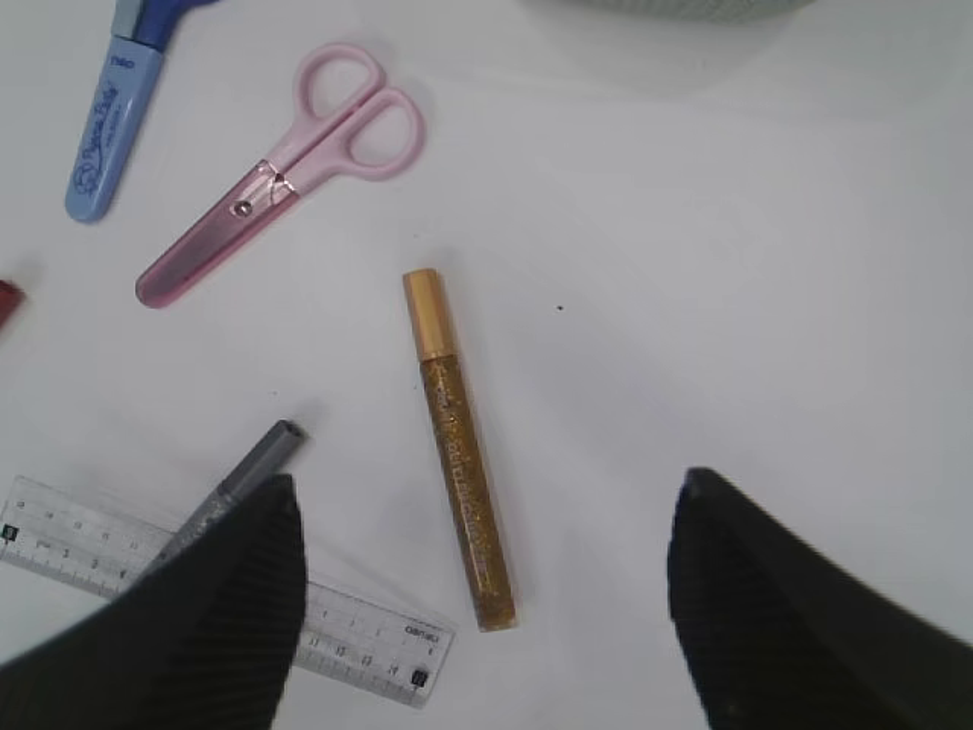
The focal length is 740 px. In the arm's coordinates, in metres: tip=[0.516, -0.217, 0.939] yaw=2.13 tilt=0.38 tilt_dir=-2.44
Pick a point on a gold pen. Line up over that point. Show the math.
Gold pen: pixel (450, 414)
Spot straight below the gripper: (498, 386)
Error right in the picture ~ -0.017 m
Error up in the picture ~ -0.008 m
Picture right, in the arm's axes = (cos(yaw), sin(yaw)) = (cos(2.13), sin(2.13)) = (-0.531, 0.848)
Picture up, in the arm's axes = (-sin(yaw), cos(yaw)) = (-0.848, -0.531)
Move = error right * picture right + error up * picture up = -0.017 * (-0.531, 0.848) + (-0.008) * (-0.848, -0.531) = (0.016, -0.010) m
Target = tip + move = (0.516, -0.217) + (0.016, -0.010) = (0.532, -0.227) m
Distance to move = sqrt(0.016**2 + (-0.010)**2) = 0.019 m
Lined up to begin with (within 0.02 m)? 0.019 < 0.02, so yes
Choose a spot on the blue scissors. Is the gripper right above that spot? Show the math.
Blue scissors: pixel (143, 26)
Spot straight below the gripper: (498, 386)
Error right in the picture ~ -0.129 m
Error up in the picture ~ 0.131 m
Picture right, in the arm's axes = (cos(yaw), sin(yaw)) = (cos(2.13), sin(2.13)) = (-0.531, 0.848)
Picture up, in the arm's axes = (-sin(yaw), cos(yaw)) = (-0.848, -0.531)
Move = error right * picture right + error up * picture up = -0.129 * (-0.531, 0.848) + 0.131 * (-0.848, -0.531) = (-0.043, -0.179) m
Target = tip + move = (0.516, -0.217) + (-0.043, -0.179) = (0.473, -0.396) m
Distance to move = sqrt((-0.043)**2 + (-0.179)**2) = 0.184 m
Lined up (within 0.02 m)? 0.184 >= 0.02, so no
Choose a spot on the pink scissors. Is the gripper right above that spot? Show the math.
Pink scissors: pixel (312, 152)
Spot straight below the gripper: (498, 386)
Error right in the picture ~ -0.068 m
Error up in the picture ~ 0.085 m
Picture right, in the arm's axes = (cos(yaw), sin(yaw)) = (cos(2.13), sin(2.13)) = (-0.531, 0.848)
Picture up, in the arm's axes = (-sin(yaw), cos(yaw)) = (-0.848, -0.531)
Move = error right * picture right + error up * picture up = -0.068 * (-0.531, 0.848) + 0.085 * (-0.848, -0.531) = (-0.036, -0.103) m
Target = tip + move = (0.516, -0.217) + (-0.036, -0.103) = (0.480, -0.320) m
Distance to move = sqrt((-0.036)**2 + (-0.103)**2) = 0.109 m
Lined up (within 0.02 m)? 0.109 >= 0.02, so no
